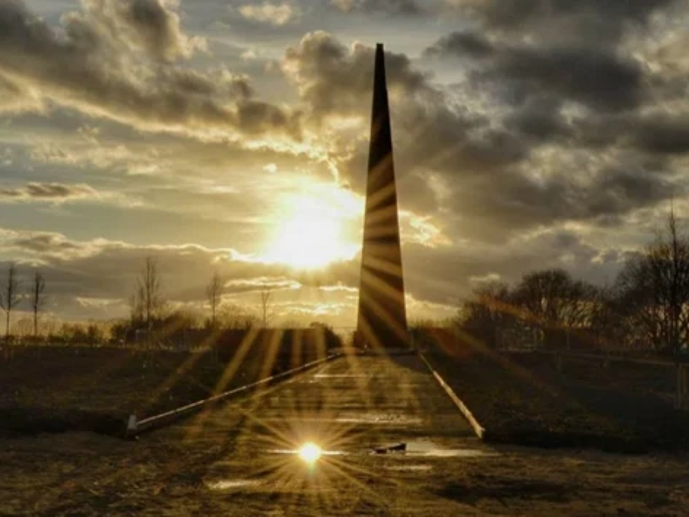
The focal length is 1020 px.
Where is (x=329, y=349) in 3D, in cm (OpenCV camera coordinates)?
(-109, 651, 7262)

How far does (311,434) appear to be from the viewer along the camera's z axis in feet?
60.2

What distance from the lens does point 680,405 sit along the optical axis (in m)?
23.5

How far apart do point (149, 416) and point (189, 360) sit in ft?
103

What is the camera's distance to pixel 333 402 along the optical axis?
26.0 meters

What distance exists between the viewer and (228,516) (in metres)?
10.1

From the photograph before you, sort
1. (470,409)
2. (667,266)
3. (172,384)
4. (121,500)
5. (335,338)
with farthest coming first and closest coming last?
(335,338)
(667,266)
(172,384)
(470,409)
(121,500)

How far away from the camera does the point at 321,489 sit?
11848 mm

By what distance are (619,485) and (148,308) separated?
47417mm

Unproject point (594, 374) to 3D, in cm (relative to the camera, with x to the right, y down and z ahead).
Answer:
(1167, 541, 4709)

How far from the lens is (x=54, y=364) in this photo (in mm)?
45639

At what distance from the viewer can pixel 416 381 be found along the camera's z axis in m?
35.4

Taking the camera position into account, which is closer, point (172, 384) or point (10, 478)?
point (10, 478)

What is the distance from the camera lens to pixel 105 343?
72956 mm

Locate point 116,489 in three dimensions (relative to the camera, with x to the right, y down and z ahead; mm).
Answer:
(-2599, 2634, 11658)

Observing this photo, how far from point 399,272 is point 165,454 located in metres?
56.1

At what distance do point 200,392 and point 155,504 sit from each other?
61.7 ft

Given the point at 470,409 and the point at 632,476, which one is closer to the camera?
the point at 632,476

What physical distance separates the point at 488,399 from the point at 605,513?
1640 cm

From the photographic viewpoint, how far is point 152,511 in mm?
10302

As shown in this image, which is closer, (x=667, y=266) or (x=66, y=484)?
(x=66, y=484)

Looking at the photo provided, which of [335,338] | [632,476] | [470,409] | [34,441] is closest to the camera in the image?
[632,476]

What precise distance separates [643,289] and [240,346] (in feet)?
94.6
